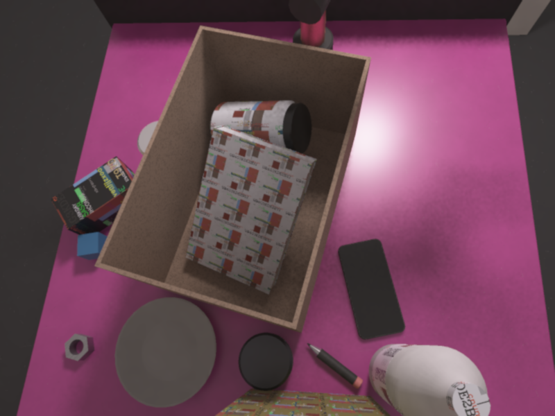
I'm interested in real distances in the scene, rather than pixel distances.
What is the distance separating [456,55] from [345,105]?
30.8 cm

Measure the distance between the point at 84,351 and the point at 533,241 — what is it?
77.4 cm

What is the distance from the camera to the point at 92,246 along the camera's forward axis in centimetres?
69.5

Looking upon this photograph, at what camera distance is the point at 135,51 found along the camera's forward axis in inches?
34.33

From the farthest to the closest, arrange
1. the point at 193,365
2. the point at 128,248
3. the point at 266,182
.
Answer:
the point at 193,365, the point at 266,182, the point at 128,248

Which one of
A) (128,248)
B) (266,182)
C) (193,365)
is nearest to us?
(128,248)

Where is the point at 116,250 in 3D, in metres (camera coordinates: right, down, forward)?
(-0.212, 0.056, 0.521)

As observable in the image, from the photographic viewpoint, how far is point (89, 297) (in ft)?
2.313

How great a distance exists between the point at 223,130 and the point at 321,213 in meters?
0.234

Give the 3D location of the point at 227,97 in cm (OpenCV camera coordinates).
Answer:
(-9.7, -21.3, 76.1)

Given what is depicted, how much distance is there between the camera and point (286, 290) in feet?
2.216

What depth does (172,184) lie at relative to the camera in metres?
0.629

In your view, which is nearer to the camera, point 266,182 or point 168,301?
point 266,182

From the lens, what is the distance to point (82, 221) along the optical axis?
68.3 cm

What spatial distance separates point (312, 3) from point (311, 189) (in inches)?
12.52

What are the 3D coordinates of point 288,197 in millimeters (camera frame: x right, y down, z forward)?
(17, -15, 589)

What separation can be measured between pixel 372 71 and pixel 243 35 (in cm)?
32.6

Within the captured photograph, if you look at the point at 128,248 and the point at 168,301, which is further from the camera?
the point at 168,301

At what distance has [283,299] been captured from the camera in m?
0.671

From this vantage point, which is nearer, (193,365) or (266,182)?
(266,182)

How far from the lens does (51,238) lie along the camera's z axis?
5.598 feet

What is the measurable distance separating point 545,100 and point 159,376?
1869 mm

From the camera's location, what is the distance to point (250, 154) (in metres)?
0.587
